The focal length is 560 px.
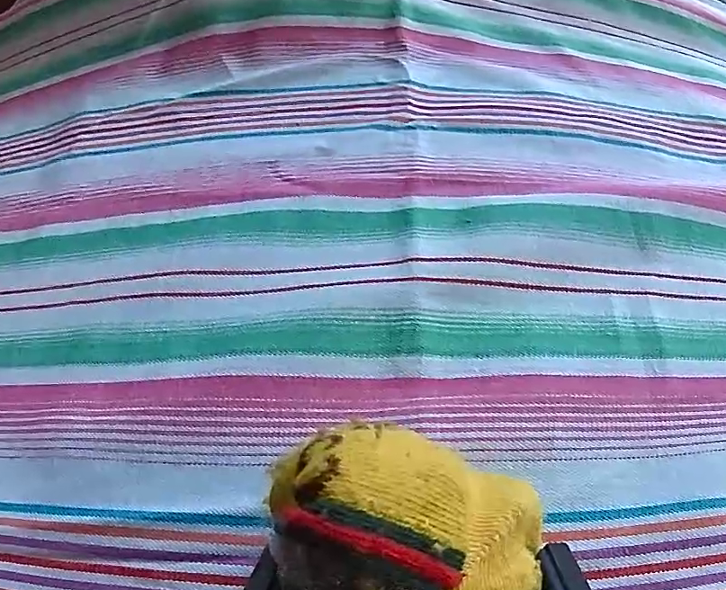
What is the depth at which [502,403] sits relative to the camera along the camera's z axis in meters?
0.142

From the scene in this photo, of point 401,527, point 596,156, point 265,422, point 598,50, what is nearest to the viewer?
point 401,527

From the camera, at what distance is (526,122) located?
214 mm

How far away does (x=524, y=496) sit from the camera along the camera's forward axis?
0.099m

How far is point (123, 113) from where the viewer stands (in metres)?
0.233

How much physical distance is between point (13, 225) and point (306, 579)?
19.7 centimetres

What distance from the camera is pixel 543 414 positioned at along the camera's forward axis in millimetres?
139

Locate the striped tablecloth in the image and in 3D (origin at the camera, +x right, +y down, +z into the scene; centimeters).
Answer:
[419,232], at (1.8, -2.1, 18.0)

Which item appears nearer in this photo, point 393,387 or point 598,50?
point 393,387

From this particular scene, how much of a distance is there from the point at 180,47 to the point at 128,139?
65 mm

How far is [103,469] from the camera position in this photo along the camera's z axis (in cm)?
13.5

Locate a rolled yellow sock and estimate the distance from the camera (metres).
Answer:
(419, 527), 0.085 metres

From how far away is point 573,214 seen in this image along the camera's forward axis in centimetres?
18.3

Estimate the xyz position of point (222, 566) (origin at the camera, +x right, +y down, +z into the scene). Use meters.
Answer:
(-0.035, 0.063, 0.119)

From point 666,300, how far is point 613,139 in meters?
0.083

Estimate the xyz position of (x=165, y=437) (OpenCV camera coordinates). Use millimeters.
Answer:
(-54, 37, 141)

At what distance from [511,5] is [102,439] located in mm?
277

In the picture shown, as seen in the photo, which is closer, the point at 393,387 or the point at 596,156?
the point at 393,387

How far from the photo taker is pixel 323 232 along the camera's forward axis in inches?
7.16
